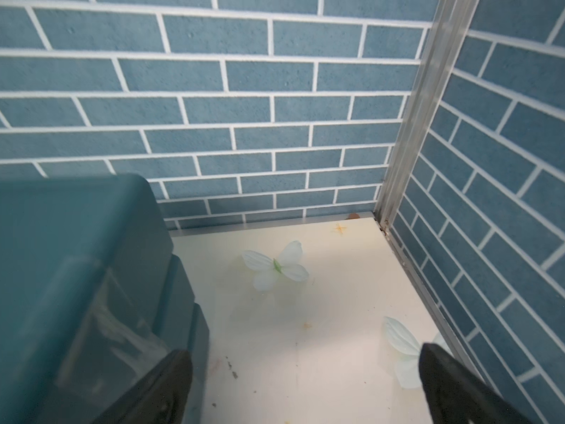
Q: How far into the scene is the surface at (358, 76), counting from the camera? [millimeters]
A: It's 349 millimeters away.
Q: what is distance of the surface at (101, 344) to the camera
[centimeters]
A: 11.3 centimeters.
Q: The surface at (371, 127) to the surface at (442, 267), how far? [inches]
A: roughly 9.9 inches
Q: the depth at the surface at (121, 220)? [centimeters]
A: About 14.2 centimeters.
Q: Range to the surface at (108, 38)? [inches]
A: About 11.6 inches from the camera.
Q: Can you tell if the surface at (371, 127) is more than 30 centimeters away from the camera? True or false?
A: True.
